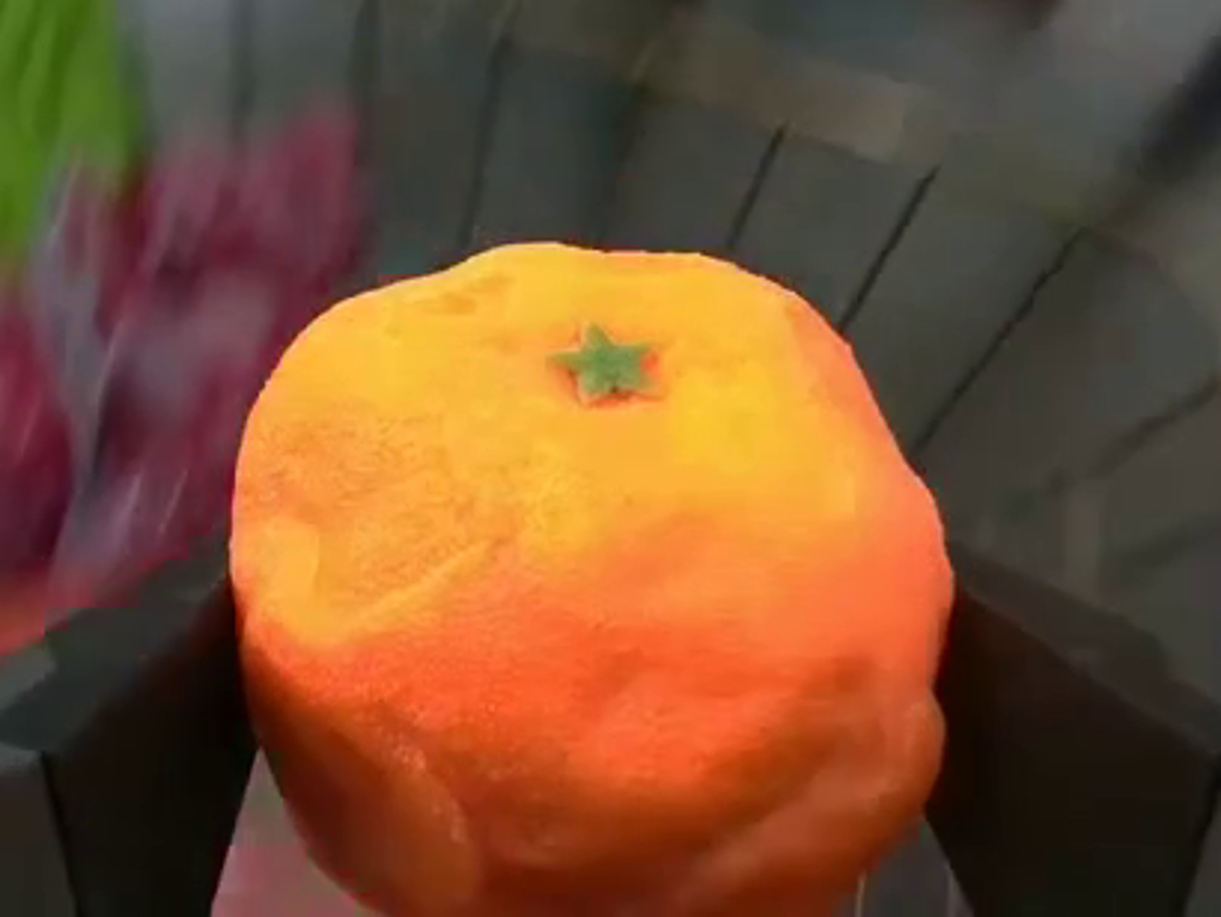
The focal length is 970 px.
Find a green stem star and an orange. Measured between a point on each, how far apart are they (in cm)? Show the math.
Green stem star: at (609, 364), depth ≈ 8.4 cm
Orange: at (594, 576), depth ≈ 7.1 cm
Offset in the image plane ≈ 1.6 cm
Depth offset = 8.4 - 7.1 = 1.3 cm
Total distance = √(offset in the image plane² + depth offset²) = √(1.6² + 1.3²) = 2.1 cm
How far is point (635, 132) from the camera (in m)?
0.36
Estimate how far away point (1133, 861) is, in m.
0.07
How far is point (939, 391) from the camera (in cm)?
30.0
